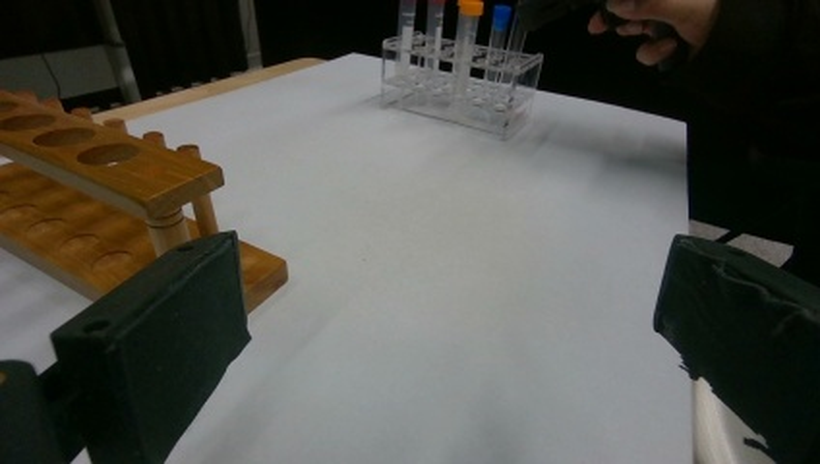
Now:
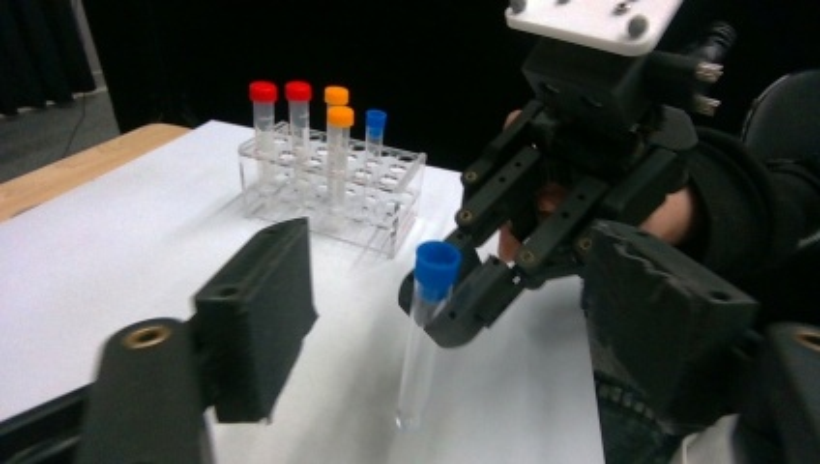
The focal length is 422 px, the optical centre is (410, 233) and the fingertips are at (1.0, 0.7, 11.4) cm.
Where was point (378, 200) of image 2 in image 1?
[496, 84]
